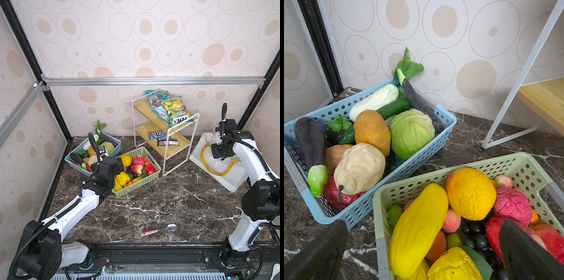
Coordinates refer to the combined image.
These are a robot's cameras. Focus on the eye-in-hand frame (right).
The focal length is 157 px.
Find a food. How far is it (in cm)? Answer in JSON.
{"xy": [469, 191], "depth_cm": 21.9}
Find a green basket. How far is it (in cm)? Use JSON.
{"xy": [526, 167], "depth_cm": 30.2}
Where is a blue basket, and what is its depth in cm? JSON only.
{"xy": [449, 118], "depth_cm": 34.9}
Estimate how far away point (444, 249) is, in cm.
23.4
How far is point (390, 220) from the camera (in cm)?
26.2
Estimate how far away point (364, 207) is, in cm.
24.9
